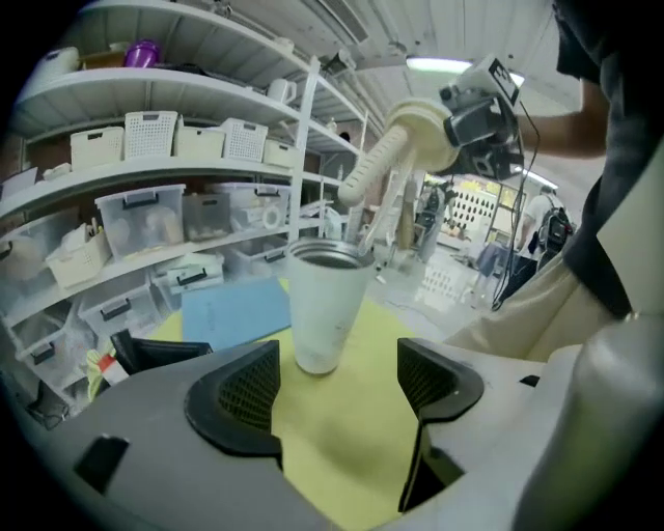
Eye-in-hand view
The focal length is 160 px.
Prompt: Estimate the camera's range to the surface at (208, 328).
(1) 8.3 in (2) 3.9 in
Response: 1

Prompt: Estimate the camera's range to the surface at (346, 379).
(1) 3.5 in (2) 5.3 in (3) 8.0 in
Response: 3

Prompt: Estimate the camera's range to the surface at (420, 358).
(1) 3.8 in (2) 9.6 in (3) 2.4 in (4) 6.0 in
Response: 3

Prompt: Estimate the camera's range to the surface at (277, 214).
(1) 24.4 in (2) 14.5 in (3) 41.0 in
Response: 3

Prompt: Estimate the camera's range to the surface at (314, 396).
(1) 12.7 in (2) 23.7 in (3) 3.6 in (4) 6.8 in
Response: 4

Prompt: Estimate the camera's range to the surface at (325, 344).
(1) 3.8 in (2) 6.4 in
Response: 2

